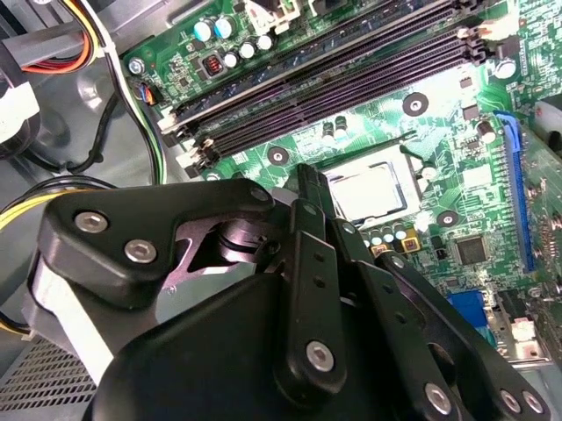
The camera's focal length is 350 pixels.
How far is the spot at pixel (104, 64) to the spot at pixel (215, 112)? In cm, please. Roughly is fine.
7 cm
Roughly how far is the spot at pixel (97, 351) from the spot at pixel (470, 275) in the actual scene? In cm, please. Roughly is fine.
23 cm
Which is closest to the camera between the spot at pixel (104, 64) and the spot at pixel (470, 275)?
the spot at pixel (104, 64)
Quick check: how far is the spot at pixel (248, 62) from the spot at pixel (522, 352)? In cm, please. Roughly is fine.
24 cm
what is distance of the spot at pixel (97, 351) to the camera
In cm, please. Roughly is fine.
7 cm
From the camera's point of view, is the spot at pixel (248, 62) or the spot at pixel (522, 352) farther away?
the spot at pixel (522, 352)
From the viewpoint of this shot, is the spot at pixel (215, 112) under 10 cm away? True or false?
false
